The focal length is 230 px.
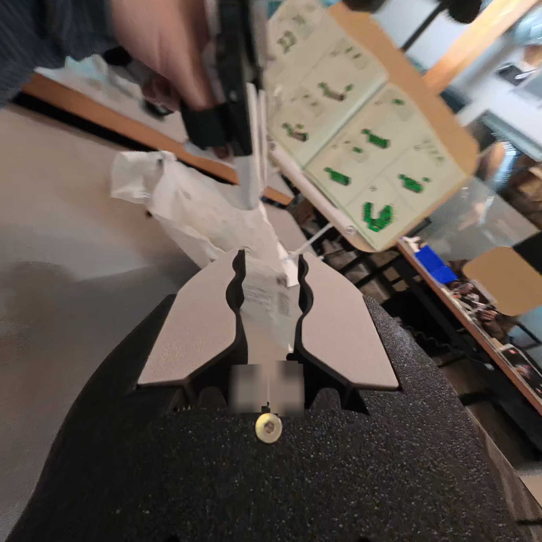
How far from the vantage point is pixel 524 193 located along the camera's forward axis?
292.5 centimetres

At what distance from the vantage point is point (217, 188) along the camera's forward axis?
7.57 inches

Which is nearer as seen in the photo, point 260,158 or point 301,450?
point 301,450

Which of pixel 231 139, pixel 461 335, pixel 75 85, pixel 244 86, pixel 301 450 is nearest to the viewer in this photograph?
pixel 301 450

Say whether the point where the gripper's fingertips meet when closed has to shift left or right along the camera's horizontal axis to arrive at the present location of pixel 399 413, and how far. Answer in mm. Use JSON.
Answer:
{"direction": "right", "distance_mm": 31}

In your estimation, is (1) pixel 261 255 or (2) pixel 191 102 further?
(1) pixel 261 255

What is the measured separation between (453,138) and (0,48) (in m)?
0.488

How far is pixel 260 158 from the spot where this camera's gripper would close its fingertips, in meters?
0.100

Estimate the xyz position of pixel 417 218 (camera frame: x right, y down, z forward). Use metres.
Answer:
(0.249, -0.089, 0.387)

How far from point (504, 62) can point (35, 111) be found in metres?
4.619

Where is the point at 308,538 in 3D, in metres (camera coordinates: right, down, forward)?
(0.006, 0.043, 0.036)

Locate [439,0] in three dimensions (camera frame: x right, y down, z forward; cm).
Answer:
(101.1, -162.0, 136.1)

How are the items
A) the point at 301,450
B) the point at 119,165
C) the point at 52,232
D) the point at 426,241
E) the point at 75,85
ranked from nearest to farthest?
the point at 301,450, the point at 119,165, the point at 52,232, the point at 75,85, the point at 426,241

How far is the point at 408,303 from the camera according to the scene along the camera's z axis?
5.616 ft

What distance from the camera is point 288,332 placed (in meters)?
0.364

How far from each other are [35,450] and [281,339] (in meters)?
0.174

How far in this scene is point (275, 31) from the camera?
0.350 meters

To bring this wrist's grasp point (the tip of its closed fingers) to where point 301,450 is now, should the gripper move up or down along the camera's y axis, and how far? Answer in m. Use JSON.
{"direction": "down", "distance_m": 0.046}

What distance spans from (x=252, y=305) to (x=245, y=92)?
5.36 inches

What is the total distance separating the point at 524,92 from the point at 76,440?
177.60 inches

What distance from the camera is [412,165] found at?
36.3cm

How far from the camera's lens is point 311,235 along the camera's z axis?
2.484 metres

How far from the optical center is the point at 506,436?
2.940 meters

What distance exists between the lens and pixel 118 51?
0.150m

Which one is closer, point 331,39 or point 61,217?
point 61,217

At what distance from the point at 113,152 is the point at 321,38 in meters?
0.366

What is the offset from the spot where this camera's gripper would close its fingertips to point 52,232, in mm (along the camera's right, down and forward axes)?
(-223, -30, 88)
